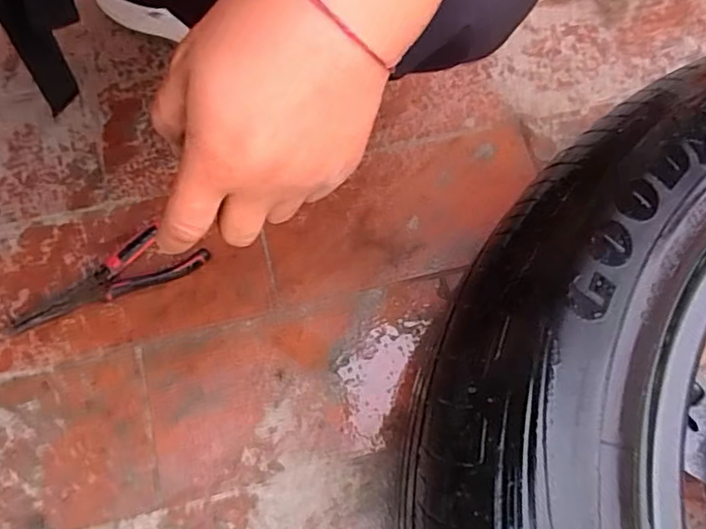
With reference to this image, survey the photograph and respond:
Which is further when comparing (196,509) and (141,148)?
(141,148)

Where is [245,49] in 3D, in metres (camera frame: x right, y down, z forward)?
(-0.042, -0.083, 0.224)

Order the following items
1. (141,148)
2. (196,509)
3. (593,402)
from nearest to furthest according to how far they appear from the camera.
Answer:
1. (593,402)
2. (196,509)
3. (141,148)

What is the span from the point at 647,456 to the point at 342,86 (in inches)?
9.60

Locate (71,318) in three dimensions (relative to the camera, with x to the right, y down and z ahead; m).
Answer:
(-0.273, 0.053, 0.559)

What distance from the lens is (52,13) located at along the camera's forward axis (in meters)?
0.384

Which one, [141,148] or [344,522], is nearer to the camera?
[344,522]

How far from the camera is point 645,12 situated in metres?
0.722

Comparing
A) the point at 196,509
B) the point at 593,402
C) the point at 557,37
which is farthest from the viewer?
the point at 557,37

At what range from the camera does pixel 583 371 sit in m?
0.308

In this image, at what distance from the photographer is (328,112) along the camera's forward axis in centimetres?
24.4

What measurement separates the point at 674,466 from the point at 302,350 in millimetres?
336

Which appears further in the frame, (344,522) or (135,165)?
(135,165)

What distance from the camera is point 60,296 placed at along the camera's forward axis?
0.565 meters

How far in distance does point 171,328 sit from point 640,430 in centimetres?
41.5

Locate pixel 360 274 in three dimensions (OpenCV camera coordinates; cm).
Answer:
(0.7, 1.0, 59.1)

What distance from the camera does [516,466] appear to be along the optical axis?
0.291m

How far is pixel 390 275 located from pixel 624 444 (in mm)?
314

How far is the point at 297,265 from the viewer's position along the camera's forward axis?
0.590 metres

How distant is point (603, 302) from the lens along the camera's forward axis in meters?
0.318

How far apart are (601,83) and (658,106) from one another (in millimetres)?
327

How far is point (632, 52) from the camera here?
69.7 cm

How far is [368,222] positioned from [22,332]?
35.5cm
